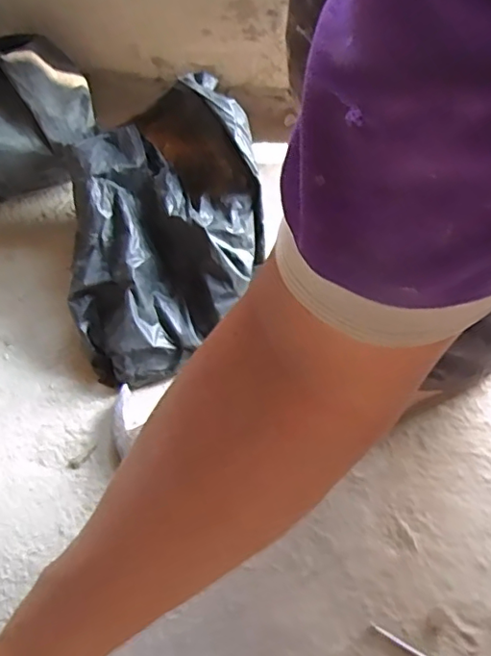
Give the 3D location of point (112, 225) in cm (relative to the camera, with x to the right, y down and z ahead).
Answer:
(-14.2, -11.0, 59.3)

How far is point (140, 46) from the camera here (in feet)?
2.560

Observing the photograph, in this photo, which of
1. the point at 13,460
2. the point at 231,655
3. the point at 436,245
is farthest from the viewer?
the point at 13,460

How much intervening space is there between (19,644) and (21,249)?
0.488 m

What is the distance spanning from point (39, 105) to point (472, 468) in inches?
23.98

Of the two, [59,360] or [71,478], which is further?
[59,360]

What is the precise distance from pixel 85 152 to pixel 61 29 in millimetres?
307

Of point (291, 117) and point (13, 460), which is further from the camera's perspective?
point (291, 117)

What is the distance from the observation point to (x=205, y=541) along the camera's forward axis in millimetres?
303

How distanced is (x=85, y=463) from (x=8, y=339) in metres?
0.172

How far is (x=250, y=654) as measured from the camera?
50.5cm

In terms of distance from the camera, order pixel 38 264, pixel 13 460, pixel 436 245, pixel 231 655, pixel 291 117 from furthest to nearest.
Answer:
pixel 291 117, pixel 38 264, pixel 13 460, pixel 231 655, pixel 436 245

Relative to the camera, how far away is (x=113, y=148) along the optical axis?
59.6cm

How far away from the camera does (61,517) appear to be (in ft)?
1.735

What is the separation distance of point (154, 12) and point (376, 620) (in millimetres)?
742

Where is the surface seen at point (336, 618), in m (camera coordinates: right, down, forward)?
(0.075, 0.240, 0.519)

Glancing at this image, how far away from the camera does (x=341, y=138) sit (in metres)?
0.186

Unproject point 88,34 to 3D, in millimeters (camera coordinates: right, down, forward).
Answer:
(-223, -419, 762)

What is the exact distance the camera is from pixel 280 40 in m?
0.744

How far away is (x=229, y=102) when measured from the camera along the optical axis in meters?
0.568

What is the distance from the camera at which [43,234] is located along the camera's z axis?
2.327 feet

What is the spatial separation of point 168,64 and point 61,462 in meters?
0.581

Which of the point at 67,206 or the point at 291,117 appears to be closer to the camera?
the point at 67,206
